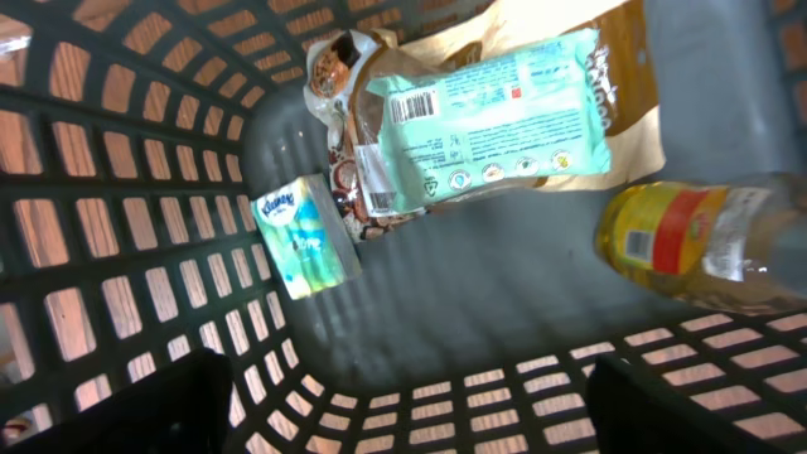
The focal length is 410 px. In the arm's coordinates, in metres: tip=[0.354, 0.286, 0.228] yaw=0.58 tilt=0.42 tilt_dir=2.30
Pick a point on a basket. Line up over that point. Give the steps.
Basket: pixel (430, 360)
Spot straight below the gripper: (421, 263)
Offset right in the picture ~ 0.007 m
Offset up in the picture ~ -0.071 m
Picture right, in the arm's axes = (cos(yaw), sin(yaw)) = (cos(0.58), sin(0.58)) = (0.836, 0.548)
Picture up, in the arm's axes = (-sin(yaw), cos(yaw)) = (-0.548, 0.836)
Move = offset right * picture right + offset up * picture up = 0.007 * (0.836, 0.548) + (-0.071) * (-0.548, 0.836) = (0.045, -0.056) m
Goal = tip + move = (0.354, 0.286) + (0.045, -0.056) = (0.399, 0.230) m
Length of the move = sqrt(0.045**2 + (-0.056)**2) = 0.072 m
Lined up to begin with (within 0.02 m)? 0.072 >= 0.02, so no
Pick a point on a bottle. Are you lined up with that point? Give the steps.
Bottle: pixel (704, 241)
Spot straight below the gripper: (421, 263)
Offset right in the picture ~ 0.119 m
Offset up in the picture ~ 0.027 m
Picture right, in the arm's axes = (cos(yaw), sin(yaw)) = (cos(0.58), sin(0.58)) = (0.836, 0.548)
Picture up, in the arm's axes = (-sin(yaw), cos(yaw)) = (-0.548, 0.836)
Move = offset right * picture right + offset up * picture up = 0.119 * (0.836, 0.548) + 0.027 * (-0.548, 0.836) = (0.085, 0.088) m
Goal = tip + move = (0.354, 0.286) + (0.085, 0.088) = (0.439, 0.374) m
Length of the move = sqrt(0.085**2 + 0.088**2) = 0.122 m
Lined up (within 0.02 m)? 0.122 >= 0.02, so no
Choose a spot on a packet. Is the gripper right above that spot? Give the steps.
Packet: pixel (488, 124)
Spot straight below the gripper: (421, 263)
Offset right in the picture ~ 0.038 m
Offset up in the picture ~ 0.087 m
Picture right, in the arm's axes = (cos(yaw), sin(yaw)) = (cos(0.58), sin(0.58)) = (0.836, 0.548)
Picture up, in the arm's axes = (-sin(yaw), cos(yaw)) = (-0.548, 0.836)
Move = offset right * picture right + offset up * picture up = 0.038 * (0.836, 0.548) + 0.087 * (-0.548, 0.836) = (-0.016, 0.094) m
Goal = tip + move = (0.354, 0.286) + (-0.016, 0.094) = (0.338, 0.380) m
Length of the move = sqrt((-0.016)**2 + 0.094**2) = 0.095 m
Lined up (within 0.02 m)? 0.095 >= 0.02, so no
